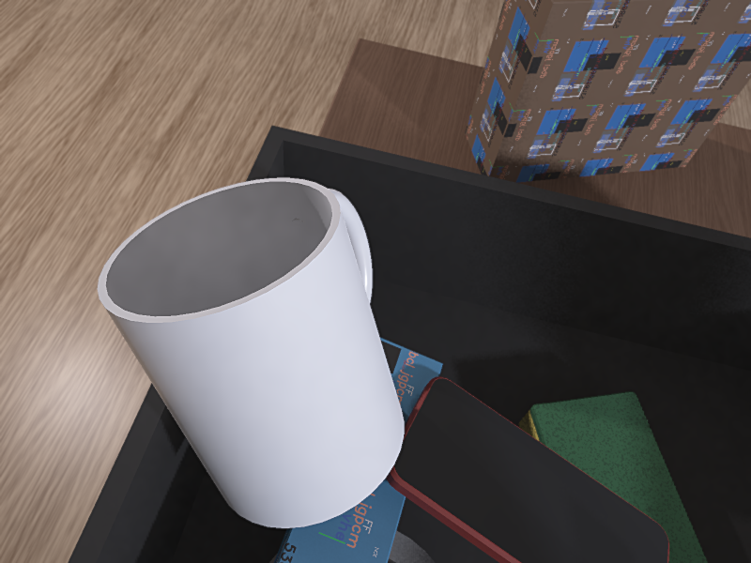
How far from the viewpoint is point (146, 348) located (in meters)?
0.20

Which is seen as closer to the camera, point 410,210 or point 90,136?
point 410,210

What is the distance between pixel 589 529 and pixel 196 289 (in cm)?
21.3

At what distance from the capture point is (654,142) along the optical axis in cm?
51.3

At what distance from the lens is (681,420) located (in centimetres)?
41.3

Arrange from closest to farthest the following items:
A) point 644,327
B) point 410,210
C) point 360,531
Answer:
point 360,531 < point 410,210 < point 644,327

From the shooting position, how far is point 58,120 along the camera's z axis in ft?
4.71

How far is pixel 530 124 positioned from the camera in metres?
0.46

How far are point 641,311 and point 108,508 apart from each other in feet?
1.10

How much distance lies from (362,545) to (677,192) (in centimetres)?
42.3

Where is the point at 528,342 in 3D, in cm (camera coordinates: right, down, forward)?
(10.8, 4.2, 43.4)

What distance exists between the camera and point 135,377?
3.659ft

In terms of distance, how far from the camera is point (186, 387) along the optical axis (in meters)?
0.21

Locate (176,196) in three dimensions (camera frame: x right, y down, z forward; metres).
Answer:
(-0.434, -0.186, 1.351)

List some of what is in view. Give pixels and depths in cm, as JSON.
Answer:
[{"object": "phone", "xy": [513, 488], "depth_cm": 29.0}]

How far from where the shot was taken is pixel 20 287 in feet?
3.91

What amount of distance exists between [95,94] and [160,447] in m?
1.46

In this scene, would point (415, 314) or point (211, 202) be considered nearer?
point (211, 202)
